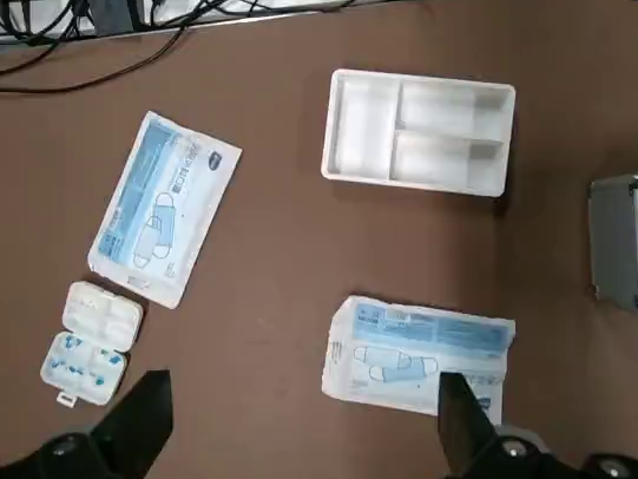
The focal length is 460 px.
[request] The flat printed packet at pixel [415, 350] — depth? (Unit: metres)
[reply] 0.610
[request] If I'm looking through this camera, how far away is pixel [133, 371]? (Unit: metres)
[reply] 0.670
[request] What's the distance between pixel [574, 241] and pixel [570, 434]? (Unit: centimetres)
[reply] 26.0
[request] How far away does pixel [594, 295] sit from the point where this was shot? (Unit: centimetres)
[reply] 59.4
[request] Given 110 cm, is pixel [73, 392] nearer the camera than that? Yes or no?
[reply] Yes
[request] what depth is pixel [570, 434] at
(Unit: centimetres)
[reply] 60.4
